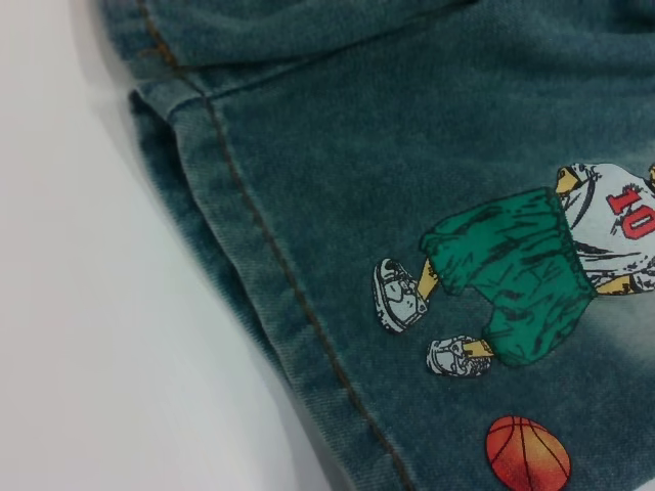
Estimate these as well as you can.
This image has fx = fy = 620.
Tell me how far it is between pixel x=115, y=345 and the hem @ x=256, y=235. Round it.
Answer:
Best guess: 5 cm.
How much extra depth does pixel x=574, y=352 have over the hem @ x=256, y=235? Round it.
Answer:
Approximately 3 cm.
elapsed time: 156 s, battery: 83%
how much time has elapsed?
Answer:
156 seconds
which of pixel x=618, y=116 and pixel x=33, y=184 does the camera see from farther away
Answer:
Probably pixel x=618, y=116.
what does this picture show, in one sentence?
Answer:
it shows a close-up of a denim garment with a cartoon basketball player and a ball on it, lying on a white surface.
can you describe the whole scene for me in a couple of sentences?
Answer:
a blue denim garment with brown stitching along its edges lies on a plain white surface. it's decorated with a cartoon basketball player in green shorts and a white jersey with a red number 10, and there's an orange basketball near the player's feet.
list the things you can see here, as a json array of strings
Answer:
["denim garment", "cartoon basketball player", "basketball design", "brown stitching", "white surface"]
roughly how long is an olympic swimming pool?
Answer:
an olympic swimming pool is 50 meters long.
